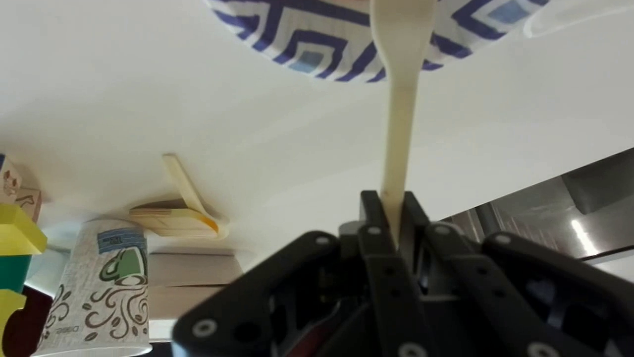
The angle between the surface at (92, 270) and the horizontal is 84 deg.
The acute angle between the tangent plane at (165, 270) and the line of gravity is 28 deg.
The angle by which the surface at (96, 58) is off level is 0 deg.
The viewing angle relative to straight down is 61 deg.
